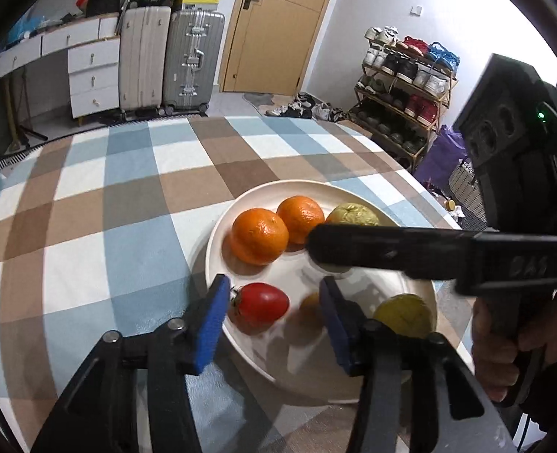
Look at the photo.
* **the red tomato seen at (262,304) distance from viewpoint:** 13.7 centimeters
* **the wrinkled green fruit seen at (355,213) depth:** 20.3 centimeters
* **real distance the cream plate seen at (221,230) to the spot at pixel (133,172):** 16.1 centimeters
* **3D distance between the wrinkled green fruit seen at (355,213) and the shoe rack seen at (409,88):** 189.4 centimeters
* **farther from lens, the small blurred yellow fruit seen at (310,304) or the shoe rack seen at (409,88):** the shoe rack
